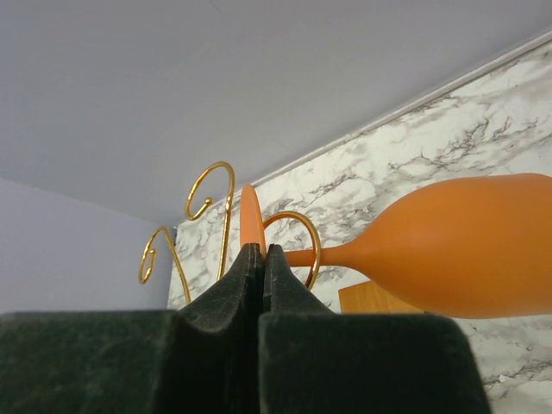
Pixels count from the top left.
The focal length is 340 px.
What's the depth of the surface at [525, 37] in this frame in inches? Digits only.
18.2
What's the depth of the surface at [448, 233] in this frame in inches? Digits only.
6.1
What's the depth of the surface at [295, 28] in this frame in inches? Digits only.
17.4
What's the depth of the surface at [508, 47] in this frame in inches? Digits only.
18.6
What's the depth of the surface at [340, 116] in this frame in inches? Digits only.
23.7
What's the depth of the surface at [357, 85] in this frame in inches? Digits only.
21.1
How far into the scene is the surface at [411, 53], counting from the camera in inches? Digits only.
19.1
